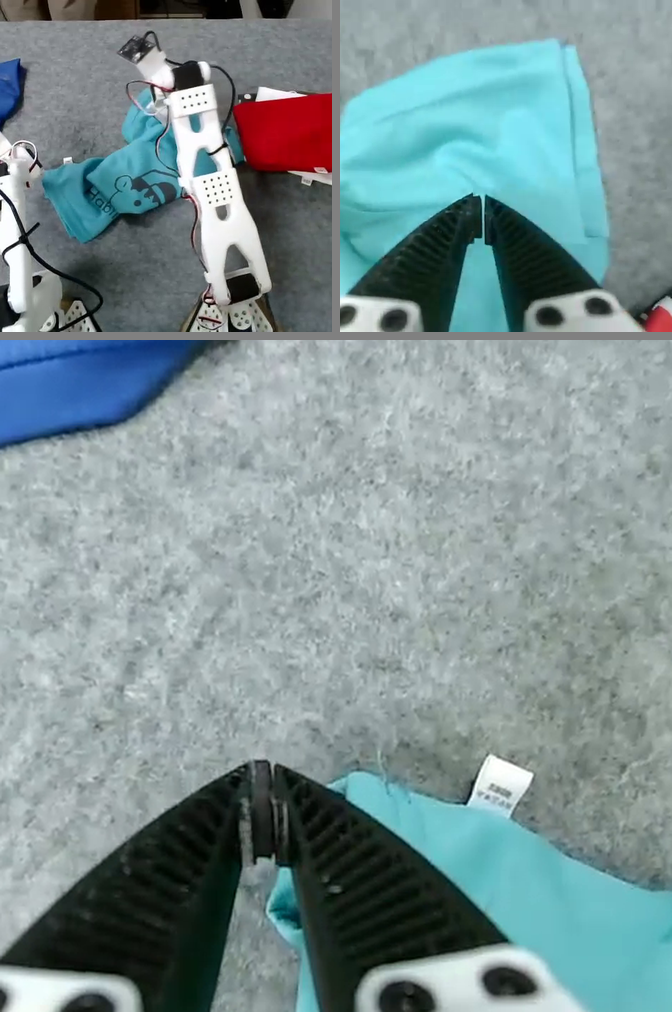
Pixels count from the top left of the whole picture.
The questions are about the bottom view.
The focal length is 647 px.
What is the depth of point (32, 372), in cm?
14.8
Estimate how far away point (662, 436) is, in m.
0.18
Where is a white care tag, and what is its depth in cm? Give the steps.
Position in the image: (500, 787)
Edges: (475, 777), (519, 797)
Span in pixels = sqrt((519 - 475)^2 + (797 - 777)^2) = 48 px
Physical span: about 1.3 cm
Depth = focal length * physical span / span in pixels = 647 * 1.3 / 48 = 17.5 cm
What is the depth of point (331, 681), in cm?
16.5
